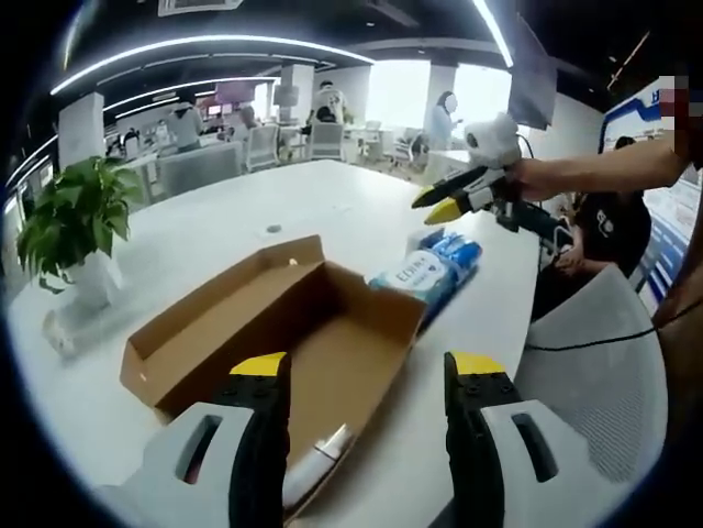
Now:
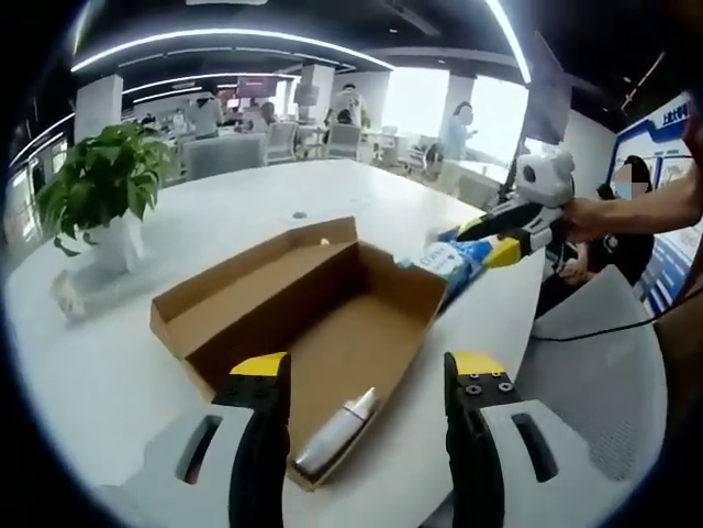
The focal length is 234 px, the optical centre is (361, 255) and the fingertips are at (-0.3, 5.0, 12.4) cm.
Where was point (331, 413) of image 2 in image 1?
[303, 452]
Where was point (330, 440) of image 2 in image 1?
[303, 478]
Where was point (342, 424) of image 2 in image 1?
[314, 462]
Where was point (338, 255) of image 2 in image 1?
[306, 278]
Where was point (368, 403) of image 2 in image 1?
[339, 441]
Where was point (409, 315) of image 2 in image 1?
[386, 338]
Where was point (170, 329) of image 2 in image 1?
[147, 368]
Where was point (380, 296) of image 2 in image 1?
[355, 318]
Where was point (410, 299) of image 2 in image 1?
[386, 322]
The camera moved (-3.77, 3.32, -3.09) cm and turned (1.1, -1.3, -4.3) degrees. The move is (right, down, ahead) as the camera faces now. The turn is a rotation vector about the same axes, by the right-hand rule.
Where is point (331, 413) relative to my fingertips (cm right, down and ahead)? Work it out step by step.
Match in image 1: (303, 452)
Lens distortion: too large to triangulate
Estimated depth ≈ 21.2 cm
Right of the camera ≈ -3.2 cm
Down from the camera ≈ 17.3 cm
Offset = (right, down, depth) - fingertips = (-3.2, 17.3, 21.2) - (-0.3, 5.0, 12.4) = (-2.9, 12.3, 8.8) cm
If I closed now, would that point be between the fingertips? no
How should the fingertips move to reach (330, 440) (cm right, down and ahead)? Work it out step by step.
Match in image 1: (303, 478)
Lens distortion: too large to triangulate
Estimated depth ≈ 16.5 cm
Right of the camera ≈ -2.9 cm
Down from the camera ≈ 17.2 cm
Offset = (right, down, depth) - fingertips = (-2.9, 17.2, 16.5) - (-0.3, 5.0, 12.4) = (-2.6, 12.2, 4.1) cm
If I closed now, would that point be between the fingertips? no
